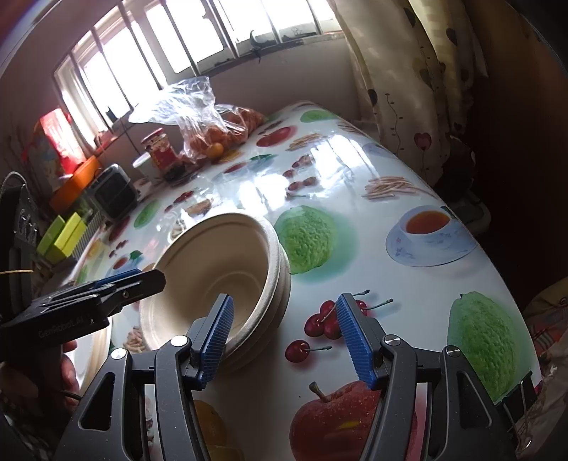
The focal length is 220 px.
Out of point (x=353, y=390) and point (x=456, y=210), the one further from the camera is point (x=456, y=210).
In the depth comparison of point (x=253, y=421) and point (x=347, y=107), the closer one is point (x=253, y=421).
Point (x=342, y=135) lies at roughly thirty-three centimetres from the camera.
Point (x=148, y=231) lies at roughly thirty-six centimetres from the camera.
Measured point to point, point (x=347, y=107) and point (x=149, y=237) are seventy centimetres apart.
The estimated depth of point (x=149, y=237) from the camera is thirty-four centimetres.
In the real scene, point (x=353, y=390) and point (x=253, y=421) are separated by eight centimetres, point to point.
